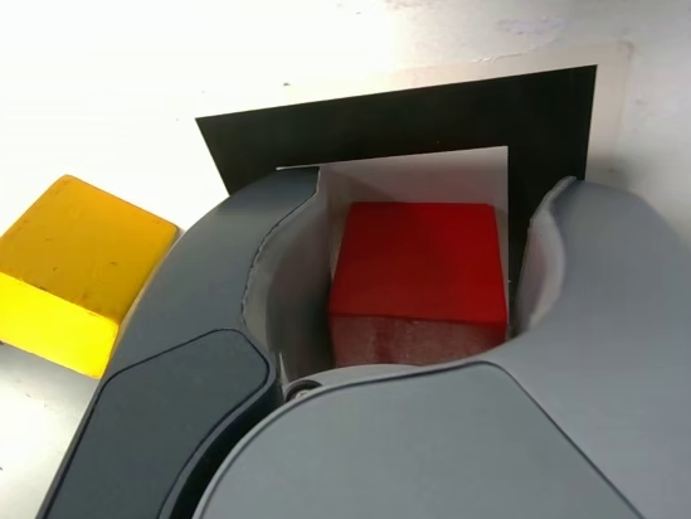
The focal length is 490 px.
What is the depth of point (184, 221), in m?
0.160
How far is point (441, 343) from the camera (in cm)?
11.2
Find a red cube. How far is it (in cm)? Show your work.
Position in the image: (417, 289)
Edge pixels: (332, 284), (502, 284)
Size in pixels = 502 - 332 = 170 px
Real size: about 4.0 cm
Depth = focal length * real size / size in pixels = 490 * 4.0 / 170 = 11.5 cm
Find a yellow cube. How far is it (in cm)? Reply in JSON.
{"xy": [62, 279], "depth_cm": 13.4}
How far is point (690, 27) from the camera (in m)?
0.096
